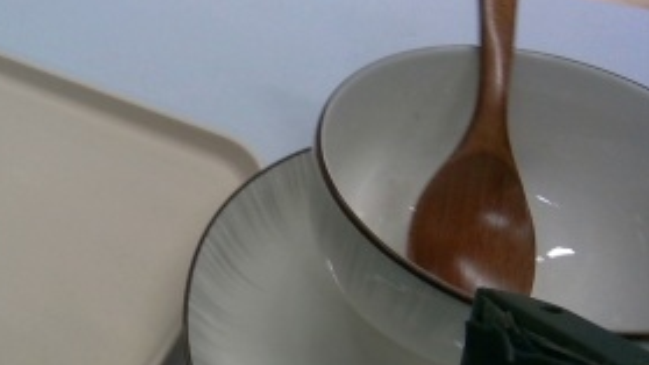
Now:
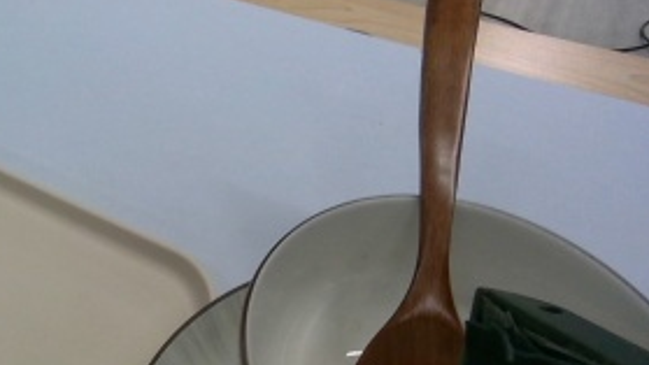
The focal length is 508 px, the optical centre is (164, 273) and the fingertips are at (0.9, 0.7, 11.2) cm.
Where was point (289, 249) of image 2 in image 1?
[346, 100]
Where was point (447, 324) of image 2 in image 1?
[503, 161]
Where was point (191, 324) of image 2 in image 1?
[245, 189]
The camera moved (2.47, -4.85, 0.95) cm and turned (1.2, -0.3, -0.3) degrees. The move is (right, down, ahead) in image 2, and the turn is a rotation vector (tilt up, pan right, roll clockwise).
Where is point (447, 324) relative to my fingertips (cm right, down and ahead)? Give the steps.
Same point in image 1: (503, 161)
Lens distortion: small
With the camera's turn undone = (503, 161) rotated by (-1.2, 0.3, 0.3) degrees = (506, 174)
Parallax in y = 174 - 324 = -150 px
Pixels from centre = 174 - 273 = -99 px
Depth = (focal length · move down - pixels from centre · move ahead) / parallax = (508 · (-4.85) - (-99) · 0.95) / (-150) = (-2463.8 - (-94.05)) / (-150) = -2369.75 / (-150) = 15.8 cm
Right of the camera = (x - centre x) · depth / focal length = (447 - 164) · 15.8 / 508 = 8.8 cm
Down from the camera = (y - centre y) · depth / focal length = (324 - 273) · 15.8 / 508 = 1.6 cm
From the fingertips = (right, down, depth) - fingertips = (8.8, 1.6, 15.8) - (0.9, 0.7, 11.2) = (7.9, 0.9, 4.6) cm
Would closing now pinch that exact spot? no
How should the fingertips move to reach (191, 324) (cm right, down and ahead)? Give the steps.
Same point in image 1: (245, 189)
Lens distortion: small
With the camera's turn undone = (245, 189) rotated by (-1.2, 0.3, 0.3) degrees = (248, 200)
Parallax in y = 200 - 324 = -124 px
Pixels from centre = 200 - 273 = -73 px
Depth = (focal length · move down - pixels from centre · move ahead) / parallax = (508 · (-4.85) - (-73) · 0.95) / (-124) = (-2463.8 - (-69.35)) / (-124) = -2394.45 / (-124) = 19.3 cm
Right of the camera = (x - centre x) · depth / focal length = (191 - 164) · 19.3 / 508 = 1.0 cm
Down from the camera = (y - centre y) · depth / focal length = (324 - 273) · 19.3 / 508 = 1.9 cm
From the fingertips = (right, down, depth) - fingertips = (1.0, 1.9, 19.3) - (0.9, 0.7, 11.2) = (0.1, 1.2, 8.1) cm
Would closing now pinch that exact spot? no
